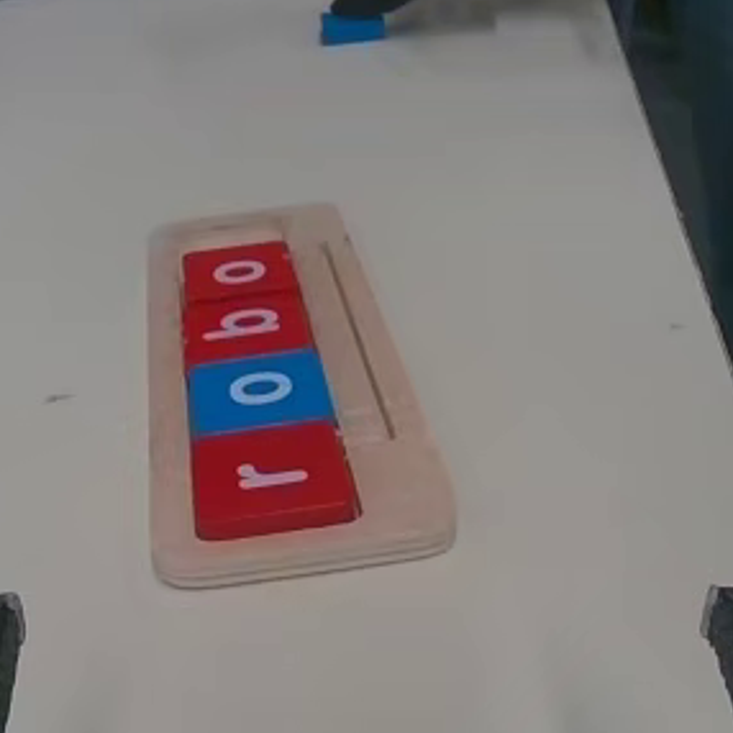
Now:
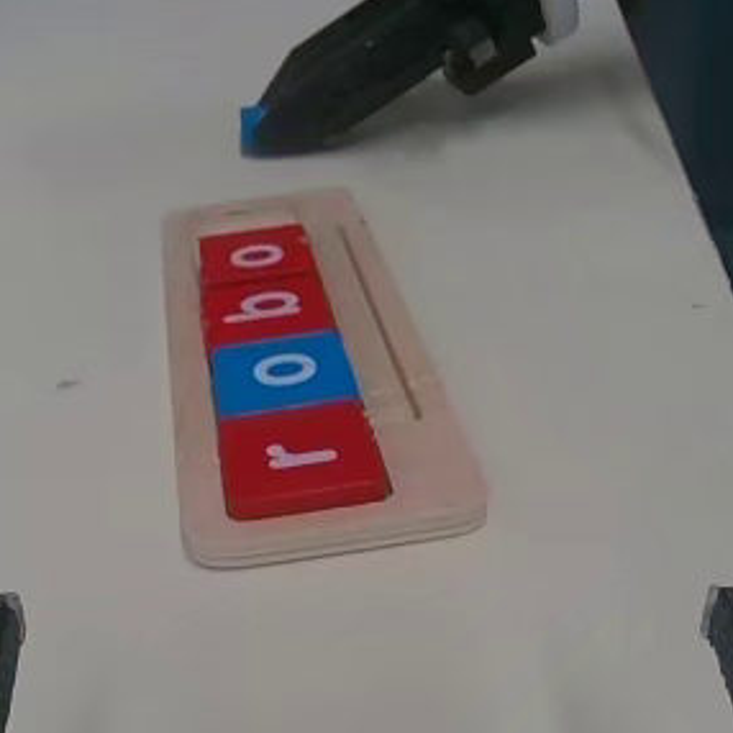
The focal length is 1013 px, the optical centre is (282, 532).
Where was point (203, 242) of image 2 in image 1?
[187, 257]
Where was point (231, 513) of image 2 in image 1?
[200, 533]
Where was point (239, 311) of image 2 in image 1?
[219, 328]
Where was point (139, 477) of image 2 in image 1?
[113, 494]
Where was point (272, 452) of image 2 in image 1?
[244, 472]
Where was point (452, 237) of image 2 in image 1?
[437, 253]
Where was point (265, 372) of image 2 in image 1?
[241, 391]
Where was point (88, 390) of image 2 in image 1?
[67, 405]
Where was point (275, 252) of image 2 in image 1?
[257, 268]
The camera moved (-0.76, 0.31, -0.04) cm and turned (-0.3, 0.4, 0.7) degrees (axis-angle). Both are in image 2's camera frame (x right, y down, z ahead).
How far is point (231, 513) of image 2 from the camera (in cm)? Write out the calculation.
Match in image 1: (200, 533)
Lens distortion: small
Without the rotation = (200, 533) rotated by (0.3, -0.4, -0.7) degrees = (193, 529)
Disparity in x = 193 - 231 = -38 px
Pixels from centre = 193 - 282 = -89 px
Depth = (focal length * move right - pixels from centre * move ahead) / disparity = (1013 * (-0.76) - (-89) * (-0.04)) / (-38) = (-769.88 - 3.56) / (-38) = -773.44 / (-38) = 20.4 cm
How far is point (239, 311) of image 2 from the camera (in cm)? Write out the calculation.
Match in image 1: (219, 328)
Lens distortion: small
Without the rotation = (219, 328) rotated by (0.3, -0.4, -0.7) degrees = (209, 323)
Disparity in x = 209 - 239 = -30 px
Pixels from centre = 209 - 282 = -73 px
Depth = (focal length * move right - pixels from centre * move ahead) / disparity = (1013 * (-0.76) - (-73) * (-0.04)) / (-30) = (-769.88 - 2.92) / (-30) = -772.8 / (-30) = 25.8 cm
